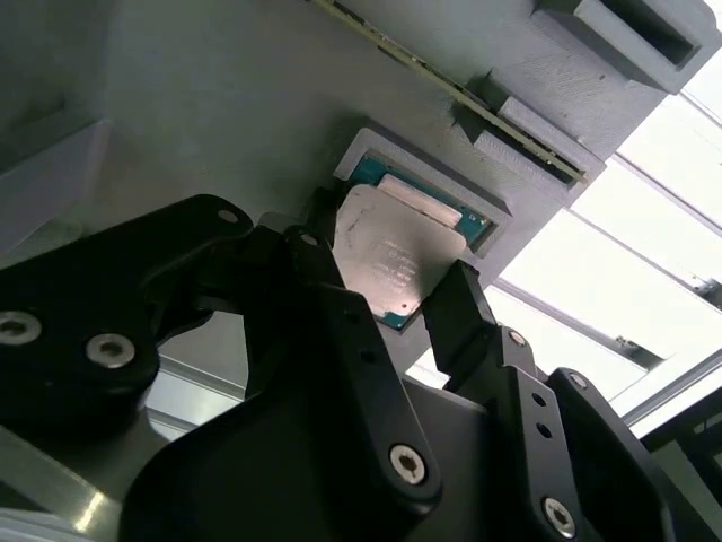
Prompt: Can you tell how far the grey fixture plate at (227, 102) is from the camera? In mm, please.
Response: ~136 mm.

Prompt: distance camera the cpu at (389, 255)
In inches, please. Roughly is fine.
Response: ~6 in.

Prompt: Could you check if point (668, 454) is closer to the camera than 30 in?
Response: No.

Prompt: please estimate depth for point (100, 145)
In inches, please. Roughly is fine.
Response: ~6 in.

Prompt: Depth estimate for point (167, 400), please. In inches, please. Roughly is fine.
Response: ~9 in.

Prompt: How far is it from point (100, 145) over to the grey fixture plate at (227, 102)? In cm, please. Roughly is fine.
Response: ~4 cm.

